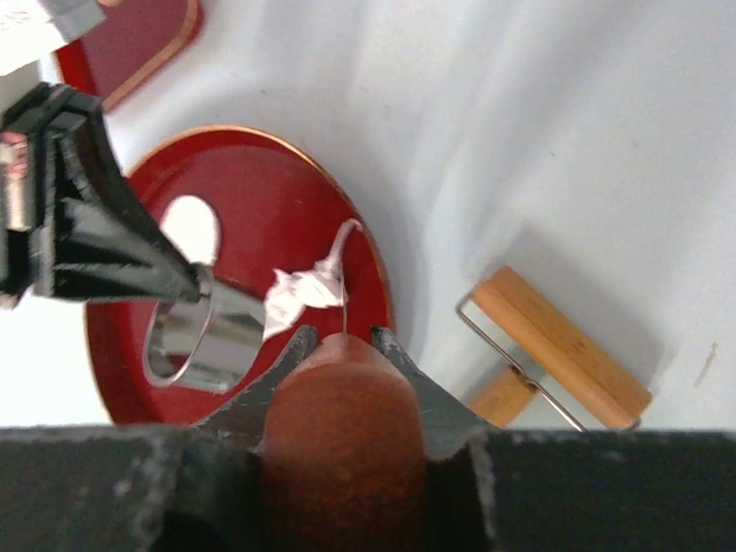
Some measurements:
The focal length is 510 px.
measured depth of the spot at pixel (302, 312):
37 cm.
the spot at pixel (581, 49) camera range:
29 cm.
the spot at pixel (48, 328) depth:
52 cm.
